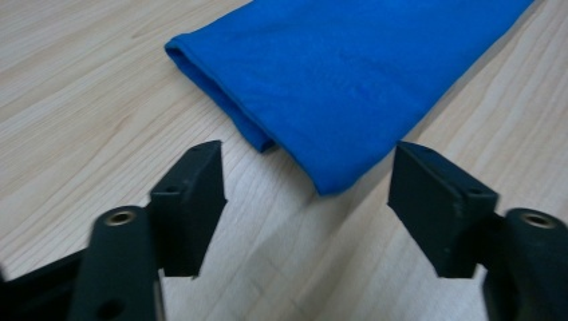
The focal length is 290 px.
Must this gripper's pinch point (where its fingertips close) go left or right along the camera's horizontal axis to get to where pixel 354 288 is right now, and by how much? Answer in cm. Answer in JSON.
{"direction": "right", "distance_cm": 1.9}

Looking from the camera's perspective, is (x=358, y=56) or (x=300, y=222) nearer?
(x=300, y=222)

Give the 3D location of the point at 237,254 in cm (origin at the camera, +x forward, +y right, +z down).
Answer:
(12.7, -2.0, 4.1)

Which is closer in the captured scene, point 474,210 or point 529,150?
point 474,210

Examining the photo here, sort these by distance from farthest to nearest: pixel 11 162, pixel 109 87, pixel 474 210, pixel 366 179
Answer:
pixel 109 87
pixel 11 162
pixel 366 179
pixel 474 210

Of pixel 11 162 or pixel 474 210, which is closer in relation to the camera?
pixel 474 210

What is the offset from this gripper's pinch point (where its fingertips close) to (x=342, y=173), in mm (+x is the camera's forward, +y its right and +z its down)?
(15, 16, -2)

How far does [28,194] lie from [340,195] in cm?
15.8

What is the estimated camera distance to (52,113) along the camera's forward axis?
175mm

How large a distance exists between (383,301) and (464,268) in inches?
1.92

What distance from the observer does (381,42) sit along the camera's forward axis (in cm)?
17.8

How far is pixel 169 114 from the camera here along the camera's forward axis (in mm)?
169

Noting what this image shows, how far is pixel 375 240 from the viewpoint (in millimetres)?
127

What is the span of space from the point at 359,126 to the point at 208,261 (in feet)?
0.303

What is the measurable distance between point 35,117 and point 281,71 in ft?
0.497

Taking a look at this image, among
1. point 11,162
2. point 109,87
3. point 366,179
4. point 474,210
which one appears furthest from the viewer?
point 109,87

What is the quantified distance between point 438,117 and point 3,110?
0.845 ft

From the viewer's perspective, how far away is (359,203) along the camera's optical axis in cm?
13.5

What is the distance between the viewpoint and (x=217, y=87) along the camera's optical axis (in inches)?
6.65

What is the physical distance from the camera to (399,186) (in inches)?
3.76

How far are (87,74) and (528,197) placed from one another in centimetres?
25.9

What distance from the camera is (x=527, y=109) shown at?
0.512 ft

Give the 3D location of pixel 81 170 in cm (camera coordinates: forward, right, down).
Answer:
(15.3, -10.8, 0.5)

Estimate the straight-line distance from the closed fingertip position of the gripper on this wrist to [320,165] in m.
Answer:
0.010

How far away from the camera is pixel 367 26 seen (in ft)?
0.610

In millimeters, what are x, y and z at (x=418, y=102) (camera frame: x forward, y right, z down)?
(155, 72, -31)

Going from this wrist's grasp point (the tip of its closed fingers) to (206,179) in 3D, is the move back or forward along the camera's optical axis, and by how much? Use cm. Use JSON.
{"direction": "back", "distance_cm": 2.8}
